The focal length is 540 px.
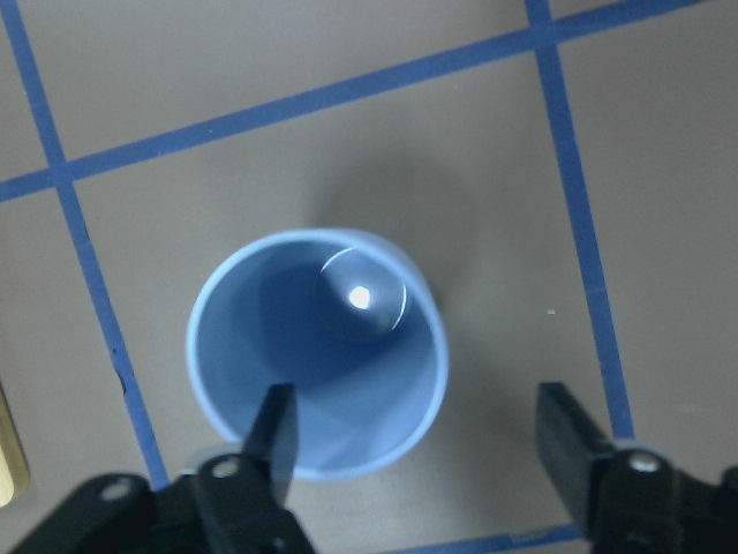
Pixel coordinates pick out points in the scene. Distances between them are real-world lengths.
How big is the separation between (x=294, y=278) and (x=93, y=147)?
0.121 m

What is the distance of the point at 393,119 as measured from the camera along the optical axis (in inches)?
9.75

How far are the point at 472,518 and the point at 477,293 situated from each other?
0.118 metres

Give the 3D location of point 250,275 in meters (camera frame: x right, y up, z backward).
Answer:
(-0.045, 0.000, -0.189)

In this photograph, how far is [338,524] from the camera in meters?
0.286

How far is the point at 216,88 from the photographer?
0.831 ft

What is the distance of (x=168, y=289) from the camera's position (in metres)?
0.273

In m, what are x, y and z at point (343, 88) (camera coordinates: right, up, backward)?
(-0.016, 0.086, -0.248)

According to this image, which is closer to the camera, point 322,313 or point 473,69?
point 473,69

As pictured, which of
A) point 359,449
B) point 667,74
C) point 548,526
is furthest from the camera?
point 548,526

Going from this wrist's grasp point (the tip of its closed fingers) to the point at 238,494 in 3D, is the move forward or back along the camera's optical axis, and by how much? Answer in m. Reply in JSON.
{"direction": "back", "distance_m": 0.062}

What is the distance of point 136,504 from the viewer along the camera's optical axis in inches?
3.83

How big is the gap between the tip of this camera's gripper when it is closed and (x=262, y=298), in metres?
0.083

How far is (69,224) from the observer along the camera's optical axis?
0.272 m

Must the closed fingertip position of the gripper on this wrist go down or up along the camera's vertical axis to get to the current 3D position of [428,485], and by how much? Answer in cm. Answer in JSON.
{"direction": "down", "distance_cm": 6.9}

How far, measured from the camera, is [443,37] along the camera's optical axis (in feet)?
0.786

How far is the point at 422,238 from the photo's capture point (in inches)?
10.07

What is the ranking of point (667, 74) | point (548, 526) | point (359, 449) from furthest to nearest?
point (548, 526), point (667, 74), point (359, 449)

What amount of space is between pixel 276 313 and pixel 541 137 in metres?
0.141

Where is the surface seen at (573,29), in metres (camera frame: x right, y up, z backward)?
(0.085, 0.107, -0.234)

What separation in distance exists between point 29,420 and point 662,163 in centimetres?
34.7

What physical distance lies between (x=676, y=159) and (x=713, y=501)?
0.593 ft

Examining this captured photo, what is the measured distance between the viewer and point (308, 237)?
0.185 metres

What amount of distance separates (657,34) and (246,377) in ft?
0.724

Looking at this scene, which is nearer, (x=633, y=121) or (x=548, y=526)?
(x=633, y=121)

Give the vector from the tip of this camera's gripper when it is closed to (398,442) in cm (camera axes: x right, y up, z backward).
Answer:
(-0.5, -1.3, -0.7)
